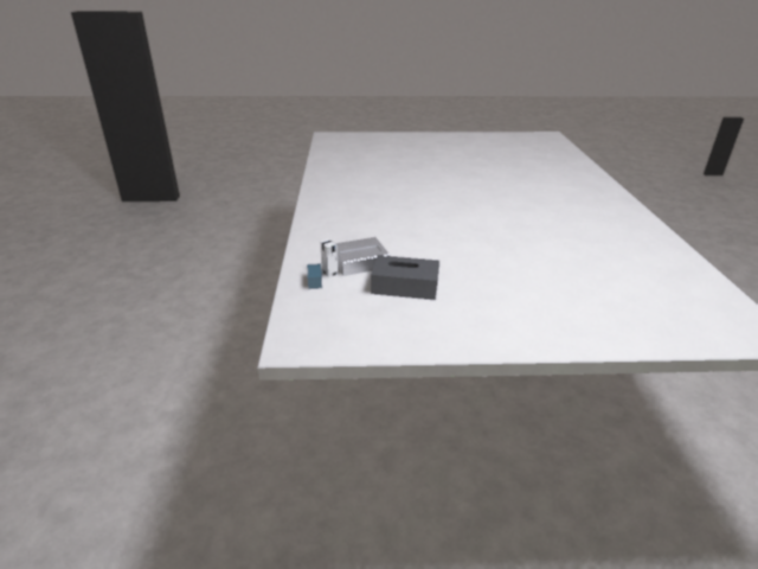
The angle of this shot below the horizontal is 32°.
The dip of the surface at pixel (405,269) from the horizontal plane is 7°.
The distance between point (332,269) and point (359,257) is 6 centimeters.
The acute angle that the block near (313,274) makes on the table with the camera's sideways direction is 82°.
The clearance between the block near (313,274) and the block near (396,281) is 10 centimeters.
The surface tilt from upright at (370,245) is 87°.
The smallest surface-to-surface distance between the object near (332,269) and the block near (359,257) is 1 centimeter.
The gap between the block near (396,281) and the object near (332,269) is 8 centimeters.
